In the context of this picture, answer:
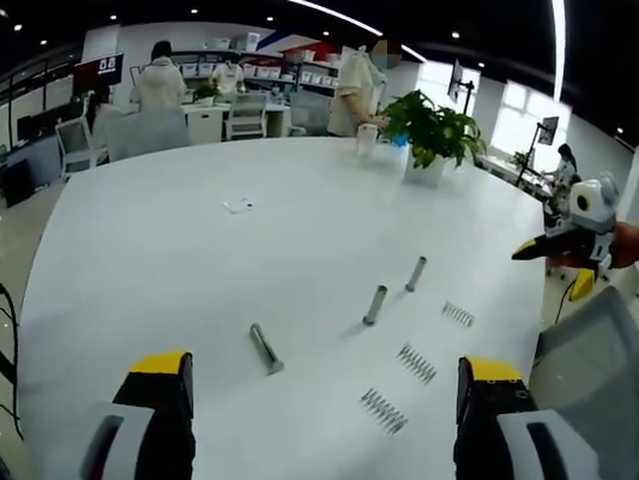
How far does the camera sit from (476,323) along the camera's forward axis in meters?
0.317

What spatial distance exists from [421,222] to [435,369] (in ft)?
1.309

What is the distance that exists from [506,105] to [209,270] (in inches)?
244.83

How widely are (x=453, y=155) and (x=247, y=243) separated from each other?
2.522 feet

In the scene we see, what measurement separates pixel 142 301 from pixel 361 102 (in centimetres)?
158.9

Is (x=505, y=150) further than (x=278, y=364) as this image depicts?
Yes

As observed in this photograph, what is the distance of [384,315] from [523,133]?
588.0 centimetres

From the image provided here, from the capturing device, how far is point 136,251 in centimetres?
34.0

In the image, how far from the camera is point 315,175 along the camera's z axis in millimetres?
740

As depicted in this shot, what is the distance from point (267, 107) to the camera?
290.3 centimetres

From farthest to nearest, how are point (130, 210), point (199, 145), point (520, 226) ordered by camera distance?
point (199, 145) → point (520, 226) → point (130, 210)

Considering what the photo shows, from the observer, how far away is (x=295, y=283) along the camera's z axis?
34.6 centimetres

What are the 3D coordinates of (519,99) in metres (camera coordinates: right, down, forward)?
(4.242, -3.070, 3.519)

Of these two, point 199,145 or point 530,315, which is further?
point 199,145

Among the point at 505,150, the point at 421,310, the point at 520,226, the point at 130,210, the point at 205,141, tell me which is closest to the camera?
the point at 421,310

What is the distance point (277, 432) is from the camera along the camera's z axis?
0.575ft

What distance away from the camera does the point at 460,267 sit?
44.1 cm

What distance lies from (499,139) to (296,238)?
5851 millimetres

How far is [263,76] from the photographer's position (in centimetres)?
469.2

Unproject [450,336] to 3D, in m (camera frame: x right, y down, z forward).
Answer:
(0.175, 0.131, 0.292)

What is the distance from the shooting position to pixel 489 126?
4254 millimetres

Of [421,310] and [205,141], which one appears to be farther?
[205,141]

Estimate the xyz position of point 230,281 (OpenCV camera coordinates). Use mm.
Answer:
(-122, 56, 330)
